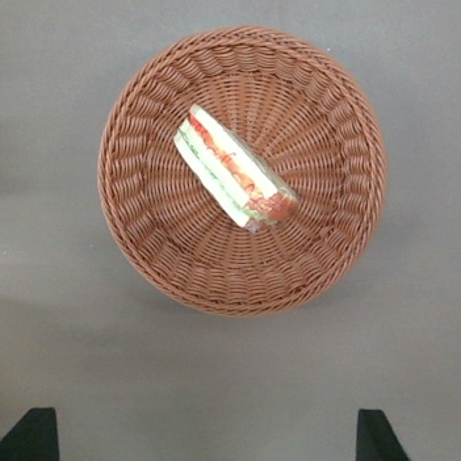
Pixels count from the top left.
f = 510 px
Under 0.3 m from my fingertips to the basket at (269, 86)? (yes/no)
no
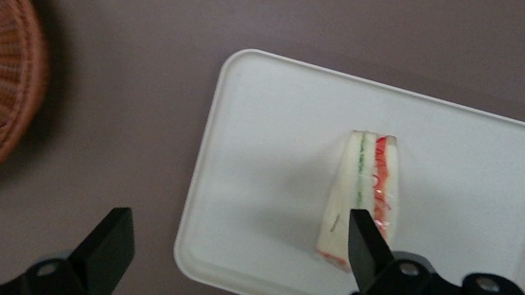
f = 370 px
Under 0.8 m from my fingertips to the basket at (7, 58)? (yes/no)
yes
